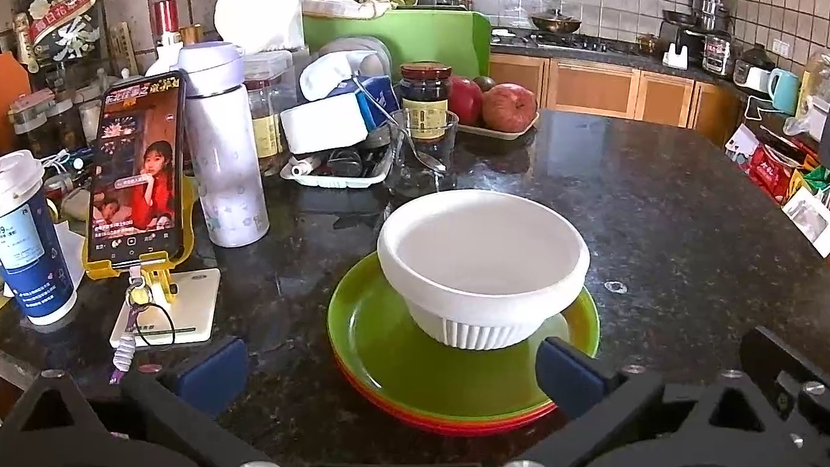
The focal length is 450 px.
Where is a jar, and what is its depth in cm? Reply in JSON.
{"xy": [424, 86], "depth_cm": 51.9}
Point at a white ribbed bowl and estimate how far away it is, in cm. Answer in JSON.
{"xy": [481, 266], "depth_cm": 30.9}
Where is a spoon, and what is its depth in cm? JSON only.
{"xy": [431, 162], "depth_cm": 50.2}
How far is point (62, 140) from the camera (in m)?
0.648
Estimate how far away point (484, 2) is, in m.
2.812
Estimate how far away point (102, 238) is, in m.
0.275
